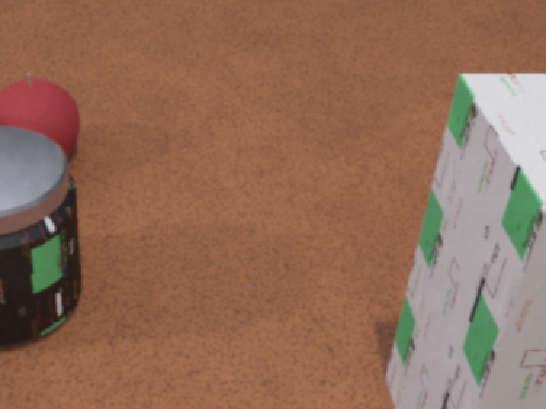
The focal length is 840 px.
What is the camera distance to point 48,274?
1.460ft

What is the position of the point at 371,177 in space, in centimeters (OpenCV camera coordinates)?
(7.2, -2.0, 61.7)

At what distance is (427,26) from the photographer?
0.824m

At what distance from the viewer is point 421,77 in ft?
2.434

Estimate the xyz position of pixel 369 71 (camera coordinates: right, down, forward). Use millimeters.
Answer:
(86, -118, 743)

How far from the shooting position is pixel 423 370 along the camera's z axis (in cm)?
40.8

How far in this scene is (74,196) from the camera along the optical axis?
452 millimetres

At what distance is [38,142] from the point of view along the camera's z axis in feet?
1.493

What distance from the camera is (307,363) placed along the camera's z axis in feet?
1.558

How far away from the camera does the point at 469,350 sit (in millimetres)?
350

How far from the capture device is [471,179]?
0.342 metres

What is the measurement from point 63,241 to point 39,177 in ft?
0.122

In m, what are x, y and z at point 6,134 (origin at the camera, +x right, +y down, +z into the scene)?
(-0.148, -0.039, 0.459)
